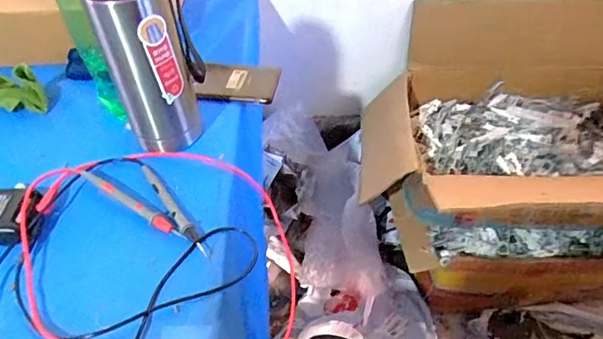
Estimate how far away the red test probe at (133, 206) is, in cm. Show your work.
Opposite edges: (84, 171), (185, 238)
Real size: about 12.5 cm
Size in pixels = sqrt((185 - 84)^2 + (238 - 171)^2) = 121 px
Focal length: about 460 px
Depth = focal length * real size / size in pixels = 460 * 12.5 / 121 = 47.5 cm
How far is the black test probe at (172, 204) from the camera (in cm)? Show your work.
Opposite edges: (141, 165), (208, 256)
Real size: about 11.6 cm
Size in pixels = sqrt((208 - 141)^2 + (256 - 165)^2) = 113 px
Depth = focal length * real size / size in pixels = 460 * 11.6 / 113 = 47.2 cm
